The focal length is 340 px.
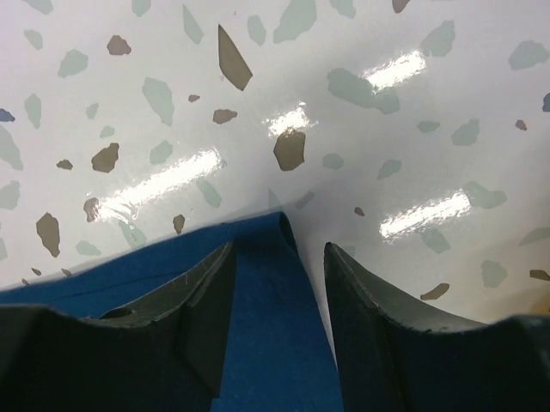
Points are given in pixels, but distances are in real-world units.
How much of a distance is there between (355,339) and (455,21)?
0.404ft

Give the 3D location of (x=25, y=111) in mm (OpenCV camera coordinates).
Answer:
(-127, -50, 165)

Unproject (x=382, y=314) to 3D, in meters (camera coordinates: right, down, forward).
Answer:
(0.022, 0.022, 0.073)

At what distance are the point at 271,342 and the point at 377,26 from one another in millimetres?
157

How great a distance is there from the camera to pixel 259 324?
0.587 ft

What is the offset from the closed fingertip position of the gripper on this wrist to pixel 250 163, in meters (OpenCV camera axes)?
(-0.013, -0.040, 0.006)

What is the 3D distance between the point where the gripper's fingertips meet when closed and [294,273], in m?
0.023

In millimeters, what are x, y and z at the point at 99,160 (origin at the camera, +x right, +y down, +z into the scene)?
(-91, -25, 166)

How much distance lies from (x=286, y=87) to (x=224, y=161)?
0.043m

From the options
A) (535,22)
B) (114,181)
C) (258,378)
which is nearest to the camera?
(535,22)

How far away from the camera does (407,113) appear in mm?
140

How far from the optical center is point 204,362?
3.57 inches

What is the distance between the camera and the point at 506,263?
15.1 cm

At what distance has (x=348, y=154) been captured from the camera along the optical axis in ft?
0.485

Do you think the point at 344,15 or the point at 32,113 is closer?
the point at 344,15

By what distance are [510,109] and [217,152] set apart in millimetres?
124

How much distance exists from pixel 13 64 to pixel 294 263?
165mm

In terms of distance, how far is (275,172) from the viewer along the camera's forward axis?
15.5cm

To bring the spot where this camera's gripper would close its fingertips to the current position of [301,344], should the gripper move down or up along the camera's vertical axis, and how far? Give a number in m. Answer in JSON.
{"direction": "down", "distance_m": 0.053}

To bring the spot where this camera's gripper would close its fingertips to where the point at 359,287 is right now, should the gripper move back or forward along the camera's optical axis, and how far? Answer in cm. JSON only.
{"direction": "back", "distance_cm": 5.5}

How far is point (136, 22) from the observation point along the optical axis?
146 mm

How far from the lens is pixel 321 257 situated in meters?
0.163

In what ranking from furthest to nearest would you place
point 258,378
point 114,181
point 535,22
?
1. point 258,378
2. point 114,181
3. point 535,22

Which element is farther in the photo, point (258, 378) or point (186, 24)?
point (258, 378)

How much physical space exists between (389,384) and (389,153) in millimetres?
104

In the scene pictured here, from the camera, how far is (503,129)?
13.6 centimetres

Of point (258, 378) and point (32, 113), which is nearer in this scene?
point (32, 113)
